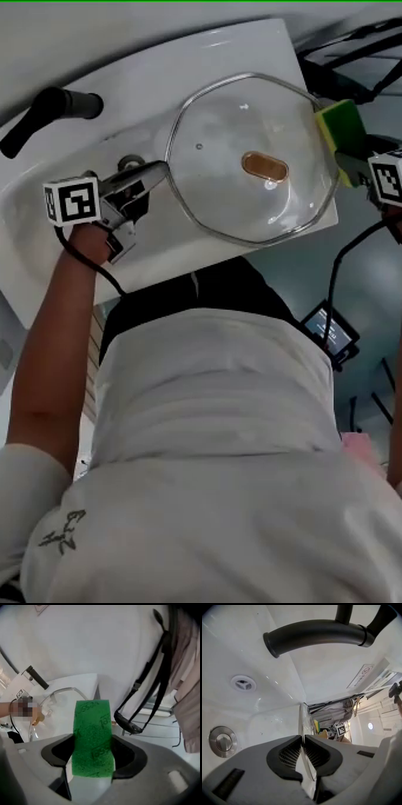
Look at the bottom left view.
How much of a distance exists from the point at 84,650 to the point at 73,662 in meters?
0.077

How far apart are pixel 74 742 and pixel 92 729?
4.3cm

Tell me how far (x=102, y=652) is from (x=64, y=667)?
0.204 metres

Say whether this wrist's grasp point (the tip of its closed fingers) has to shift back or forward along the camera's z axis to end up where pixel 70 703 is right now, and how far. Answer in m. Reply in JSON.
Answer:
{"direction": "forward", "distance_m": 0.097}

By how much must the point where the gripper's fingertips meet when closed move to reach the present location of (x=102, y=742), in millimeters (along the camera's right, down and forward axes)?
(25, 15, -8)

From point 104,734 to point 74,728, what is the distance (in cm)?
5.6

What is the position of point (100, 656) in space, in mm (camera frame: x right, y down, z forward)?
(8, -181, 184)

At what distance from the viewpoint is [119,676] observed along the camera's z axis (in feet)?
0.791

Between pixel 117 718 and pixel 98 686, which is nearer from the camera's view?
pixel 98 686

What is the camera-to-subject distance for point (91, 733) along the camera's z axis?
99 mm

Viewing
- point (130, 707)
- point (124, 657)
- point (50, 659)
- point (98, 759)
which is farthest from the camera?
point (130, 707)

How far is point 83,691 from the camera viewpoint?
21.2cm

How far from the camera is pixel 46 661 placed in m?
0.203

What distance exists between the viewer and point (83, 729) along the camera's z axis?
9.9 centimetres

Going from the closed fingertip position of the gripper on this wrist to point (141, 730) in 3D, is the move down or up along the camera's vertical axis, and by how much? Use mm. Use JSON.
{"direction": "down", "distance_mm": 110}

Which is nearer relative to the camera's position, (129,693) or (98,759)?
(98,759)

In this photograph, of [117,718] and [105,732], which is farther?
[117,718]

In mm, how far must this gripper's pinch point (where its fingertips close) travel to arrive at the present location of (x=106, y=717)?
43

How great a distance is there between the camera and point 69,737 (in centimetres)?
8.2

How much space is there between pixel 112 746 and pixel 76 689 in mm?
211

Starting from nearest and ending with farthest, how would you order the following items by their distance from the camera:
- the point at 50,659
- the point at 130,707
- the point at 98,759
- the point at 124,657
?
the point at 98,759, the point at 124,657, the point at 50,659, the point at 130,707

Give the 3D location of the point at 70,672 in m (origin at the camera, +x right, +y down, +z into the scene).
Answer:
(-0.154, -0.172, 0.264)

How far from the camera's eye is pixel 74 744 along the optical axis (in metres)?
0.092

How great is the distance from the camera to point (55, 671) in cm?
26.4

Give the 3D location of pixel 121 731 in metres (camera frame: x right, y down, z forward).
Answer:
(0.290, 0.355, 0.739)

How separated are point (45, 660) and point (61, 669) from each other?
4.55 inches

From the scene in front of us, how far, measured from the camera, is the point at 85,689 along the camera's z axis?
8.41 inches
